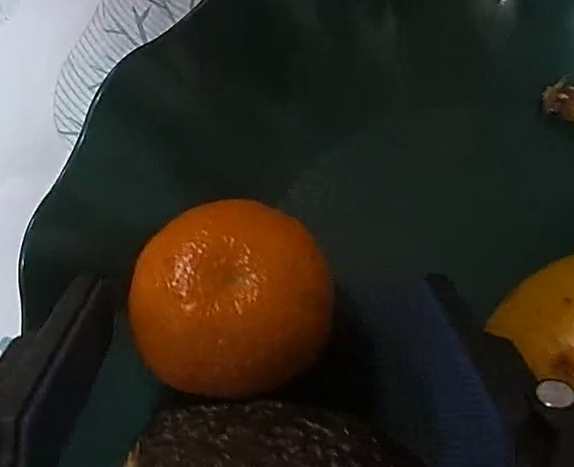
Give me the range from the camera to point (523, 423). (in mm) No need to be exact. Number only. 74
Give me the range from the camera to point (204, 373). (in mm) No need to be exact. Number only. 111
Give me the range from the camera to point (179, 353). (in mm) No need to be exact. Number only. 109
